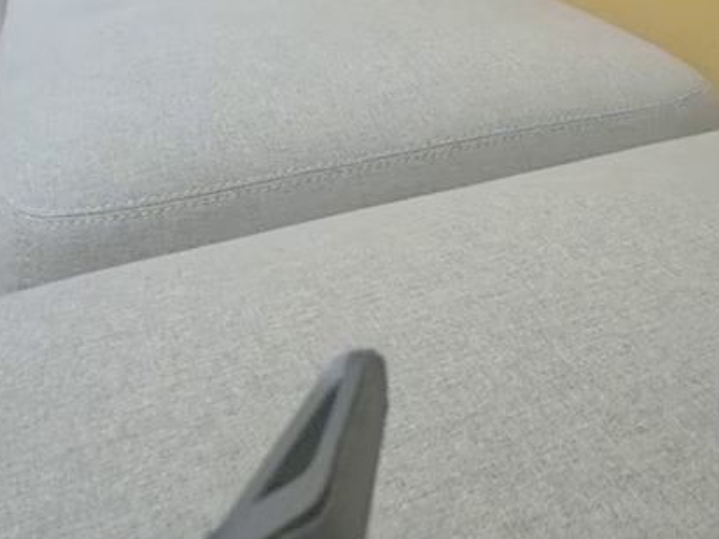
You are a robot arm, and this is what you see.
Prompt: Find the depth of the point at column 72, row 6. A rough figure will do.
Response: I'd estimate 89 centimetres.

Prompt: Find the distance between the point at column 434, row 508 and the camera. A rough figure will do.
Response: Estimated at 23 centimetres.

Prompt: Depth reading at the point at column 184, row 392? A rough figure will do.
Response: The point at column 184, row 392 sits about 29 centimetres away.

